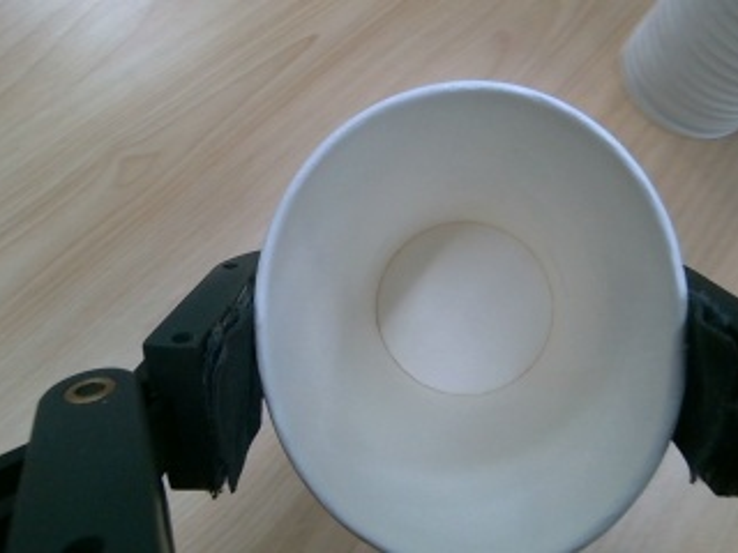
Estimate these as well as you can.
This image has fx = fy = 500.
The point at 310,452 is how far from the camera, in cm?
8.0
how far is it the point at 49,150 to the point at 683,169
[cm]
28.1
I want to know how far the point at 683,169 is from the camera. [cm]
23.2
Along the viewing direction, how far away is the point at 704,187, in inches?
9.1
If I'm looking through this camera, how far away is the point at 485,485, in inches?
3.4
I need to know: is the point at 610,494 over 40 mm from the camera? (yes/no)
yes
